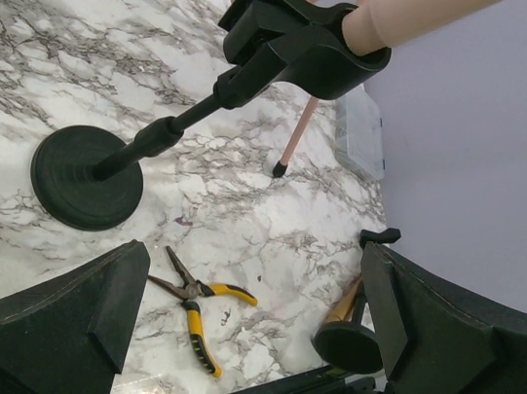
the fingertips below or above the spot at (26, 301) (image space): above
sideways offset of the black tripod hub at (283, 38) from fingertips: right: 1.3 centimeters
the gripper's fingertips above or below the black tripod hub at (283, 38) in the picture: below
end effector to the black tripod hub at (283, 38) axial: 9.8 centimeters
